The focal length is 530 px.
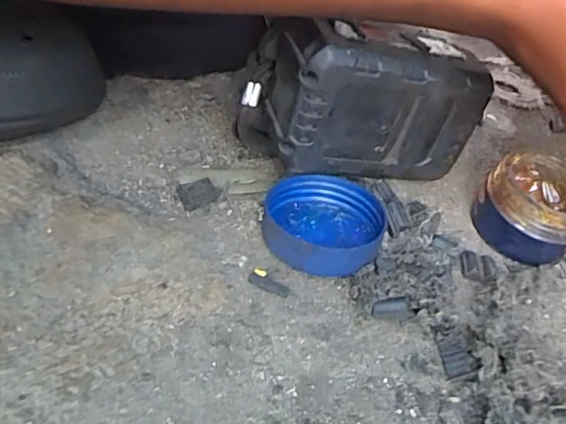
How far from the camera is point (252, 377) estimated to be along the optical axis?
21.6cm

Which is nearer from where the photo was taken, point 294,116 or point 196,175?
point 294,116

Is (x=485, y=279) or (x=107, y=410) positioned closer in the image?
(x=107, y=410)

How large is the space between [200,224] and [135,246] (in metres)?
0.034

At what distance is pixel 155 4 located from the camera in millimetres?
219

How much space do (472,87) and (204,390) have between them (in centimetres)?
19.3

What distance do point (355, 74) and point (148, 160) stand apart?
0.138 metres

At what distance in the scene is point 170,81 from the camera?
354 millimetres

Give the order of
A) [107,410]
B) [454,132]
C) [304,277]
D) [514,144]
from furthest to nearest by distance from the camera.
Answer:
[514,144], [454,132], [304,277], [107,410]

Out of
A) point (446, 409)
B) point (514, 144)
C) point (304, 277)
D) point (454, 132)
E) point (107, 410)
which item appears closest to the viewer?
point (107, 410)

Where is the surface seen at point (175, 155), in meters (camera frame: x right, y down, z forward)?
(-0.063, -0.035, 0.323)

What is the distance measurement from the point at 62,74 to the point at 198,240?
0.118 m

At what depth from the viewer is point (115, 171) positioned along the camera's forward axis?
0.993ft

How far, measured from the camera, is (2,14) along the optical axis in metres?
0.286

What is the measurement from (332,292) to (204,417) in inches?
3.17

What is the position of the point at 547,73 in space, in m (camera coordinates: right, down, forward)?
(0.104, -0.054, 0.192)

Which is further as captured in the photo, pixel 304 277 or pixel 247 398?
pixel 304 277

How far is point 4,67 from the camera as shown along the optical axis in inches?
10.58

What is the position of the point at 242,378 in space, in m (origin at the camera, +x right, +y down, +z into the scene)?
(-0.015, 0.065, 0.215)

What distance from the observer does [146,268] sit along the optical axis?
0.242 m

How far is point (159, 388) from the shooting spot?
20.6 cm

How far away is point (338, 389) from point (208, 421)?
0.053 metres

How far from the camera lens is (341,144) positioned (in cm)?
27.0
